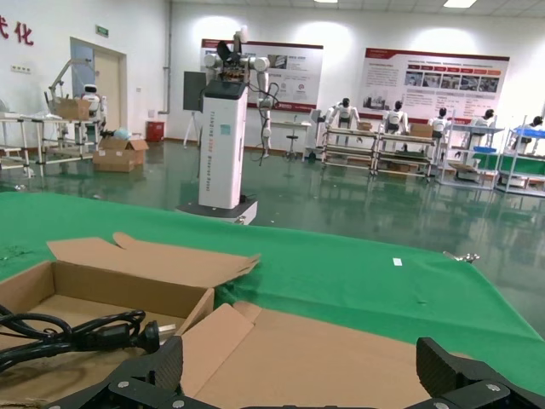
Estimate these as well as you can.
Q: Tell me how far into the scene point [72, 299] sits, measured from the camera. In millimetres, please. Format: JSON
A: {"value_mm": 480}
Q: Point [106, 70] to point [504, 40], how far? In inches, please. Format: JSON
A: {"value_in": 276.1}
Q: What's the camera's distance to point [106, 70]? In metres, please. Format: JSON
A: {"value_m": 5.865}
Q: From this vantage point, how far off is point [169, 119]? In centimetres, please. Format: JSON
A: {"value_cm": 716.4}
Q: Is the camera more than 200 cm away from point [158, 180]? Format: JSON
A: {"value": true}
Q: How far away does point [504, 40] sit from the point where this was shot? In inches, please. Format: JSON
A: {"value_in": 227.0}
